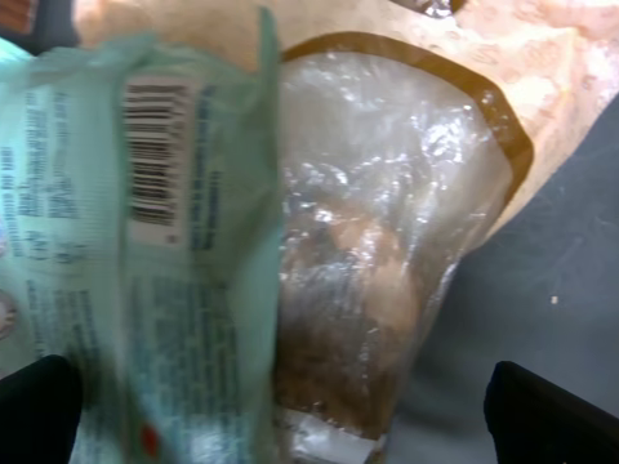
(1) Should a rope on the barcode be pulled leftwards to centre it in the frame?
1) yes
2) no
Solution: 2
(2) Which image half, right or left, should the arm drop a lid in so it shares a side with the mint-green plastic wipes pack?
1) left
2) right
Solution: 1
